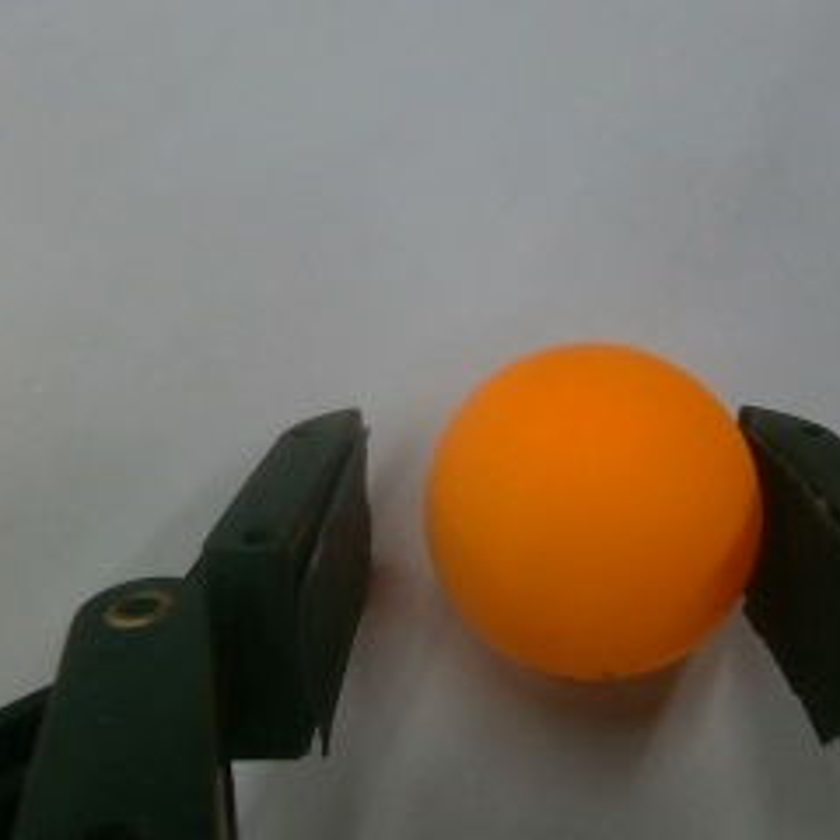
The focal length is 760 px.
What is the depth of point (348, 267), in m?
0.139
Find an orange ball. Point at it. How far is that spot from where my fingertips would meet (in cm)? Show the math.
Where the fingertips would meet: pixel (541, 470), depth ≈ 11.4 cm
Orange ball: pixel (593, 509), depth ≈ 6.8 cm
Forward = object depth - fingertip depth = 6.8 - 11.4 = -4.6 cm
Right of the fingertips ≈ 0.1 cm
Down from the fingertips ≈ 0.0 cm
Straight-line distance = √(forward² + right² + down²) = √((-4.6)² + 0.1² + 0.0²) = 4.6 cm
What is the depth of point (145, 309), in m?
0.130
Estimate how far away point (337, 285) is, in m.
0.137
